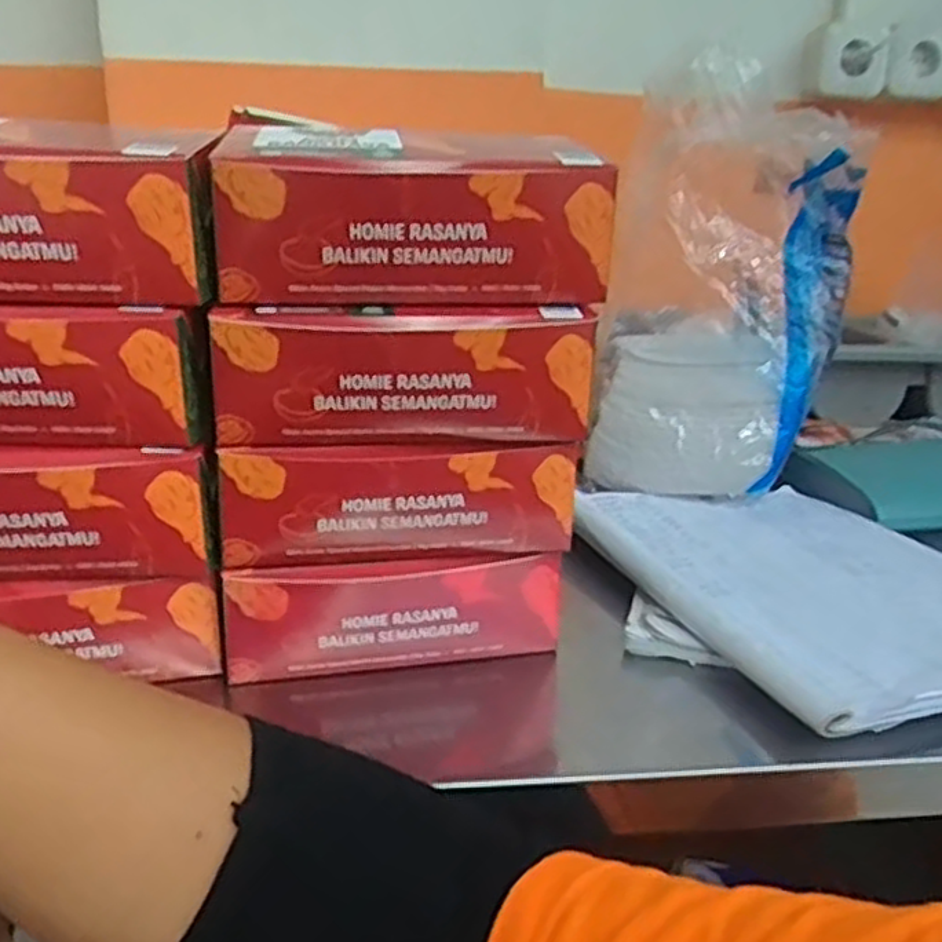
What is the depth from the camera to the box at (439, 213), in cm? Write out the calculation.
Edge pixels: (213, 213), (613, 213)
Actual size parallel to the image plane ≈ 18.5 cm
Size in the image = 613 - 213 = 400 px
Focal length ≈ 910 px
Depth = focal length × actual size / size in the image = 910 × 18.5 / 400 = 42.1 cm
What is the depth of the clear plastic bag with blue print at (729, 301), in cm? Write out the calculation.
Edge pixels: (752, 59), (675, 495)
Actual size parallel to the image plane ≈ 34.4 cm
Size in the image = √((752 - 675)² + (495 - 59)²) = 443 px
Depth = focal length × actual size / size in the image = 910 × 34.4 / 443 = 70.7 cm
